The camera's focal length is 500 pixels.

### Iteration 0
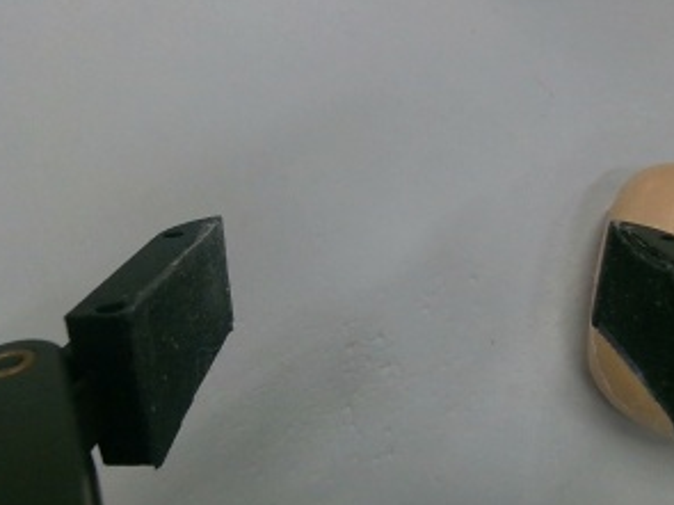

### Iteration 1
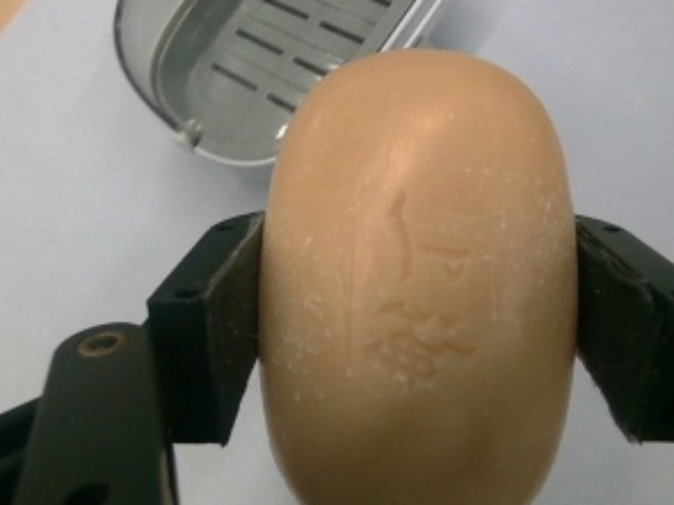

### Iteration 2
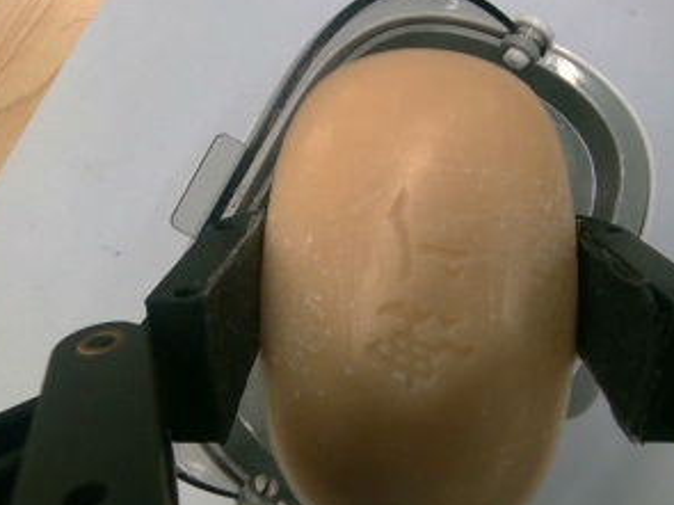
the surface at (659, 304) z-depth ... 7.1cm
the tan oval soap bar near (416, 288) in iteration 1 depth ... 8.0cm
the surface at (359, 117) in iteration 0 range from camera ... 19.1cm
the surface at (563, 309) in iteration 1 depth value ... 8.8cm
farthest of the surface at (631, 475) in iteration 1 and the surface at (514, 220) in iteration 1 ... the surface at (631, 475) in iteration 1
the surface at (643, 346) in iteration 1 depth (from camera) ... 7.3cm
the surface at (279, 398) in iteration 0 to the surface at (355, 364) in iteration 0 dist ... 2.4cm
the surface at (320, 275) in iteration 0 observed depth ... 16.0cm
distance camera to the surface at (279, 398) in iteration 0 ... 14.2cm
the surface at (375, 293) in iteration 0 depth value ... 15.7cm
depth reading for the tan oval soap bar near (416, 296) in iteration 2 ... 8.0cm
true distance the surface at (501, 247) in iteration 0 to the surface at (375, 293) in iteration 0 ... 4.7cm
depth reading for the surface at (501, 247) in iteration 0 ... 16.6cm
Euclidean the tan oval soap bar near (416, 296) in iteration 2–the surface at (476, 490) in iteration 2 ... 3.6cm
